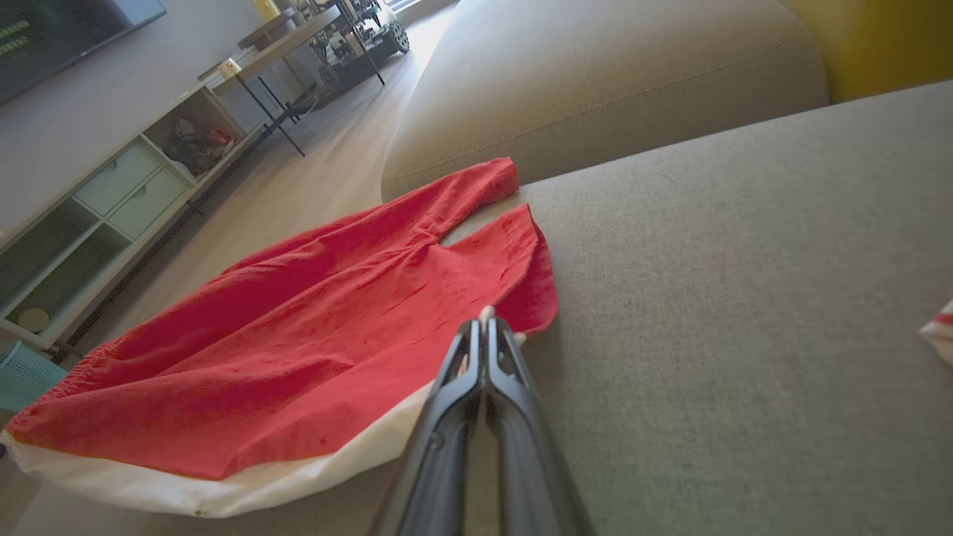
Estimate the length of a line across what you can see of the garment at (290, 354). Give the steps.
Real size: about 25.4 cm
Opposite edges: (112, 460), (529, 213)
Size in pixels = sqrt((529 - 112)^2 + (460 - 213)^2) = 485 px
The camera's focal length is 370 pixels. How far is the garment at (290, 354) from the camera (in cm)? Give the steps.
Distance = focal length * real size / size in pixels = 370 * 25.4 / 485 = 19.4 cm
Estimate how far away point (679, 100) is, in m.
0.389
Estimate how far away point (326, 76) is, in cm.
220.5
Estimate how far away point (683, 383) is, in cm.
14.5
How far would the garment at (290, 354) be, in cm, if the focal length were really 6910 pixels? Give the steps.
Distance = focal length * real size / size in pixels = 6910 * 25.4 / 485 = 361.9 cm
